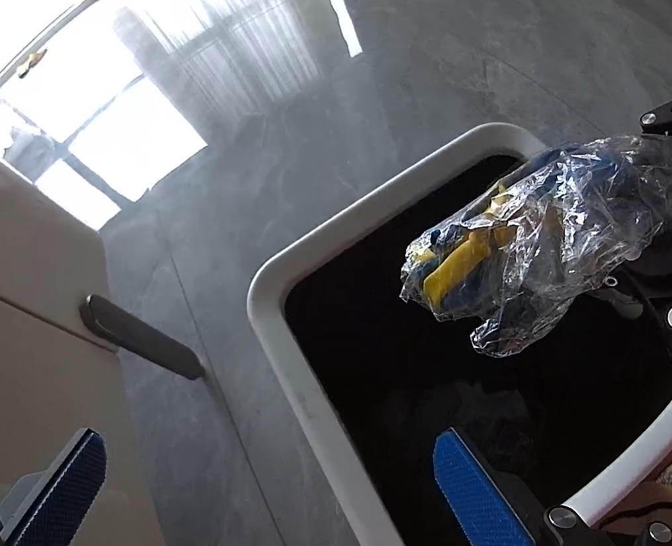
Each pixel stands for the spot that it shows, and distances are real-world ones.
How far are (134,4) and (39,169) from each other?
1.320 m

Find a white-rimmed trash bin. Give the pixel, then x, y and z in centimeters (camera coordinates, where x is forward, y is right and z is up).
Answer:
(298,358), at (20.2, -1.9, -4.3)

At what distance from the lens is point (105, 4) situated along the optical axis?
2.044 meters

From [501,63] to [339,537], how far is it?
810 mm

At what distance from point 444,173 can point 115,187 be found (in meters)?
0.827

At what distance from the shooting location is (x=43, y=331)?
0.285m

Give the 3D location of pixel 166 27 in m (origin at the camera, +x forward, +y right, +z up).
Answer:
(1.254, -0.589, 0.970)

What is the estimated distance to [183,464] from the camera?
0.476 metres

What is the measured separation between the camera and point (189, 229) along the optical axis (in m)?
0.673

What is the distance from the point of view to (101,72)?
1273 millimetres

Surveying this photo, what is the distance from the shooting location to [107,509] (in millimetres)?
240

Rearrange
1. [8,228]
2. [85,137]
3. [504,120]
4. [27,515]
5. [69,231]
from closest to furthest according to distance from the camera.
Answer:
[27,515]
[8,228]
[69,231]
[504,120]
[85,137]

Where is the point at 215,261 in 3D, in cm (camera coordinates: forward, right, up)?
(62.1, -18.8, 2.0)

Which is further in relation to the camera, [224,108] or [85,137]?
[85,137]

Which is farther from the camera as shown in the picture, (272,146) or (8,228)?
(272,146)

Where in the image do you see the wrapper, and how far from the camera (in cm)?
(529, 252), 10.6 cm

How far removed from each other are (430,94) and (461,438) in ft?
2.246

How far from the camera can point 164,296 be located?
2.036 ft

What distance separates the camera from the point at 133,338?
0.408 m

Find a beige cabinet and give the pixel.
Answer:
(21,344)
